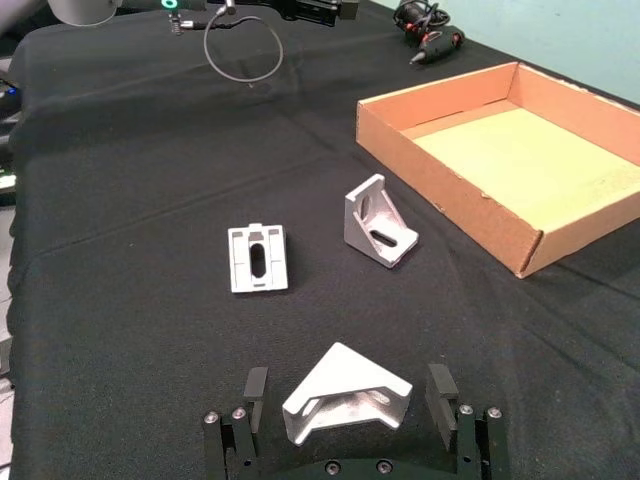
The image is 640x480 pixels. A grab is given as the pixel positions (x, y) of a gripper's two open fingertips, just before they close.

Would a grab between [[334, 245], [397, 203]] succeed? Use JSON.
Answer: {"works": true}

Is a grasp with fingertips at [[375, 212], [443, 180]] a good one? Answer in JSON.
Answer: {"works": false, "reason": "finger_hits_object"}

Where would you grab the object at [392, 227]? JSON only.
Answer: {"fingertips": [[338, 240], [409, 218]]}

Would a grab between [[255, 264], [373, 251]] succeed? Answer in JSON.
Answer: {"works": false, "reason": "finger_hits_object"}

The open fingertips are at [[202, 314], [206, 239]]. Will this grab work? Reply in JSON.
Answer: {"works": false, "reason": "misses"}

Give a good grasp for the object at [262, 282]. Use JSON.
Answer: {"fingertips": [[215, 272], [303, 266]]}

